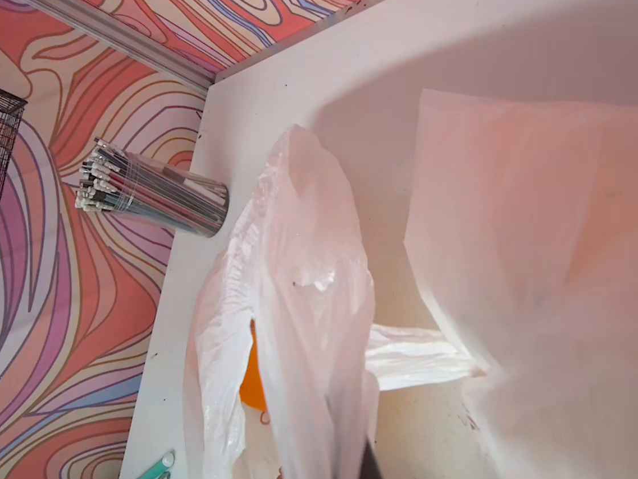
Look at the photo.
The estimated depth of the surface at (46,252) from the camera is 64.0 centimetres.
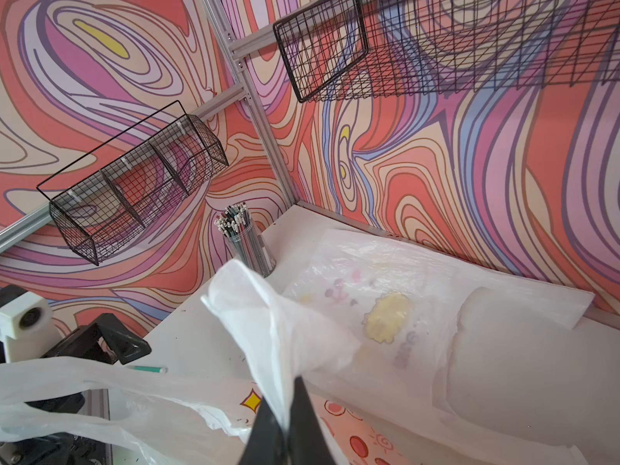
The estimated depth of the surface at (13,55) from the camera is 43.6 centimetres.
